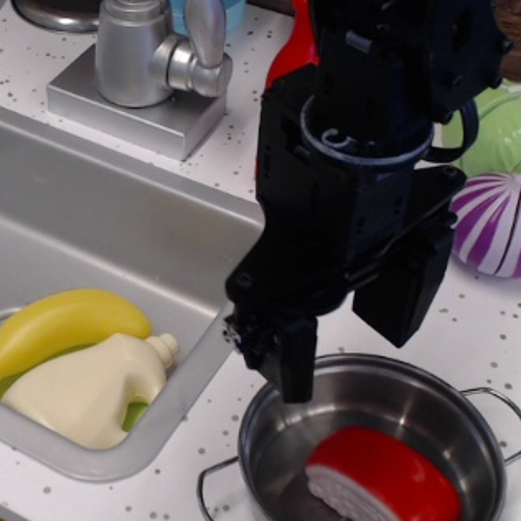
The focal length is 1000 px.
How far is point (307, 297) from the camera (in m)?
0.338
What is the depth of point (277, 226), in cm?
33.7
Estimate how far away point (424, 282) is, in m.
0.359
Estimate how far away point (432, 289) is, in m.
0.367
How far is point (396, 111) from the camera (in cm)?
28.3
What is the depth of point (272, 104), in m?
0.319
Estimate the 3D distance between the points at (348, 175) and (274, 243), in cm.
4.0
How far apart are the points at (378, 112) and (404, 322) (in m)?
0.116
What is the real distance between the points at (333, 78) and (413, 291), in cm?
10.4
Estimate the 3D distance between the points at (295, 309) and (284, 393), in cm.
3.8
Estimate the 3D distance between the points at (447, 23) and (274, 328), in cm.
11.5
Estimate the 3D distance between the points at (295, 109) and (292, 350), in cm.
7.9
